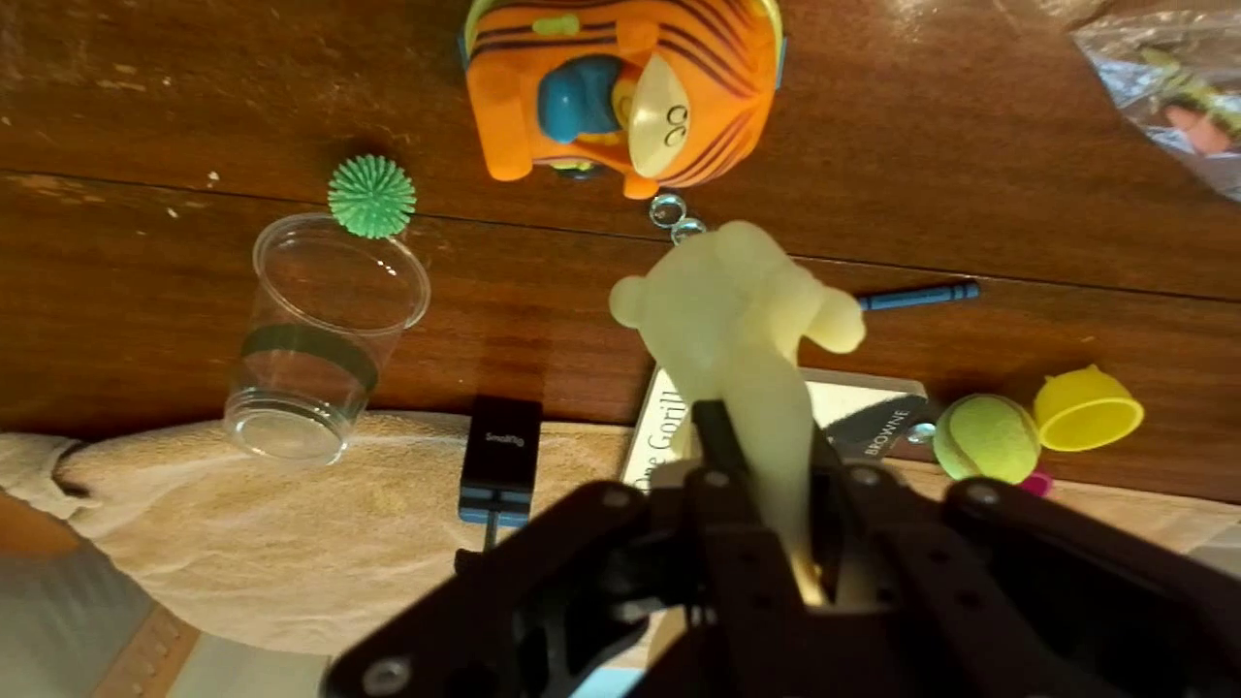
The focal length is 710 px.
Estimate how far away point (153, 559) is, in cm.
70.2
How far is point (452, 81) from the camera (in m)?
0.31
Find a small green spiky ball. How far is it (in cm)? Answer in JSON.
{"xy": [372, 200], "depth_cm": 32.6}
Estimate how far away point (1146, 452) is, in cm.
53.5
